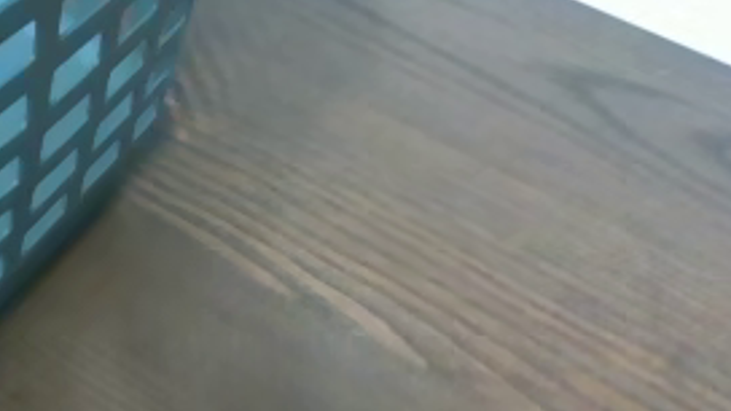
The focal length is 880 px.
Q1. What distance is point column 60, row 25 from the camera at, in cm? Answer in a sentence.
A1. In camera coordinates, point column 60, row 25 has a depth of 22.8 cm.

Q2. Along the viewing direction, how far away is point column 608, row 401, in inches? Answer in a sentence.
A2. The distance between the lens and point column 608, row 401 is 14.7 in.

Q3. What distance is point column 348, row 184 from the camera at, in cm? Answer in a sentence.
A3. Point column 348, row 184 lies at roughly 42.3 cm from the camera.

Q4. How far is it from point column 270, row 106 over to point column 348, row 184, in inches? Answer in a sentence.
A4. Taking depth into account, point column 270, row 106 and point column 348, row 184 are 2.4 in apart.

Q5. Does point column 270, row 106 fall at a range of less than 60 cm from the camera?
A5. Yep.

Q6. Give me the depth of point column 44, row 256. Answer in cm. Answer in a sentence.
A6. The depth of point column 44, row 256 is 31.7 cm.

